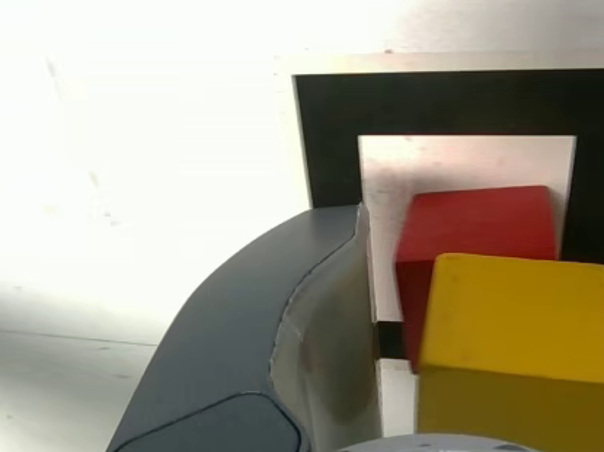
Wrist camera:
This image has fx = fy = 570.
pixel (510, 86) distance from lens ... 15.1cm
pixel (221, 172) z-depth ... 19.1cm
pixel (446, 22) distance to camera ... 14.8cm
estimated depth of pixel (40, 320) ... 25.7cm
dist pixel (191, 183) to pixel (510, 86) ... 10.7cm
